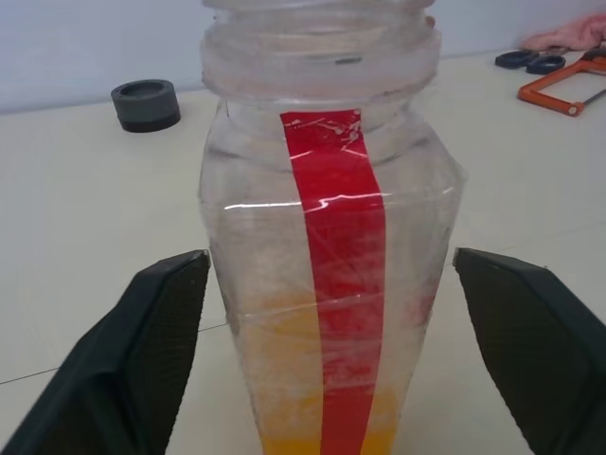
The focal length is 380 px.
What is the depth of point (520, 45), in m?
0.61
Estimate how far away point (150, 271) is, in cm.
7.8
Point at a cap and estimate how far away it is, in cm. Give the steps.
Pixel: (146, 103)
Edges: (117, 113), (176, 98)
Size in pixels = √((176 - 117)² + (113 - 98)²) = 61 px
Physical size ≈ 6.3 cm
Depth = focal length · physical size / size in pixels = 380 · 6.3 / 61 = 39.2 cm
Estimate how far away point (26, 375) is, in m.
0.18
